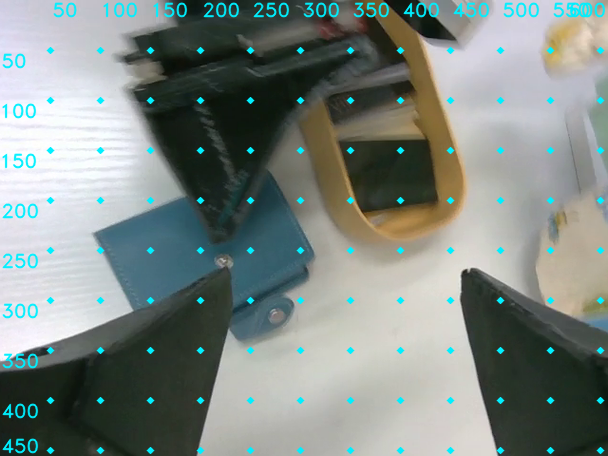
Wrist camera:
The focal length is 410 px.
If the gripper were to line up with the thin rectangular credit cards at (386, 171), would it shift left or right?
Right
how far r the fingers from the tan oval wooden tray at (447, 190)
Approximately 7.3 in
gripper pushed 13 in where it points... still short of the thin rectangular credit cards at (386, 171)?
No
